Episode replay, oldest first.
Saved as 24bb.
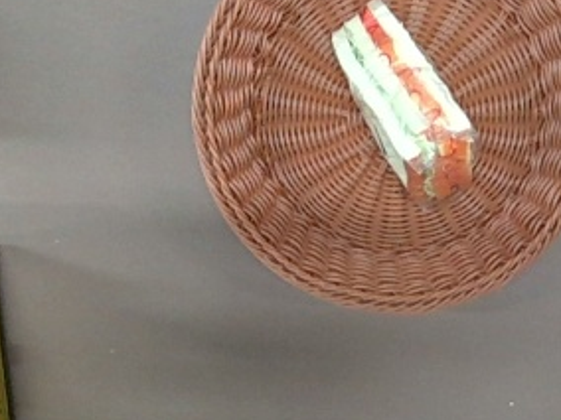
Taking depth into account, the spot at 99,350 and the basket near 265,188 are 22 centimeters apart.
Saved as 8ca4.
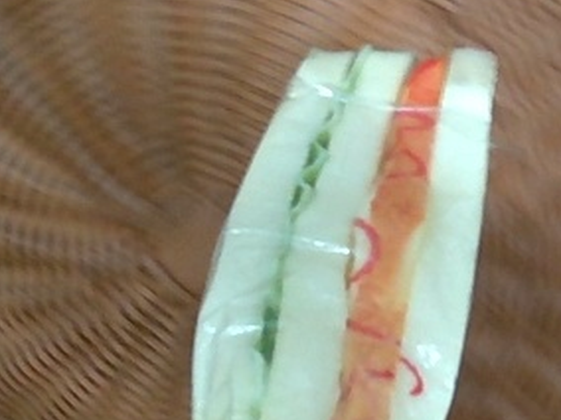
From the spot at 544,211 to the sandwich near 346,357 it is 14 centimeters.
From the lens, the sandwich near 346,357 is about 13 centimeters away.
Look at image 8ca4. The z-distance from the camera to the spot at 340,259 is 14 centimeters.
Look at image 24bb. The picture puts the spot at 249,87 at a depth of 59 centimeters.
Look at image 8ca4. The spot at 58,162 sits 27 centimeters from the camera.
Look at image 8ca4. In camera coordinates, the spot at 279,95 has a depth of 26 centimeters.
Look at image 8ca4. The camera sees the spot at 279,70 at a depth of 26 centimeters.
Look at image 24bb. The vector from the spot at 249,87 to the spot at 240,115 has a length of 2 centimeters.
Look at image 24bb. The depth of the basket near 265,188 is 60 centimeters.
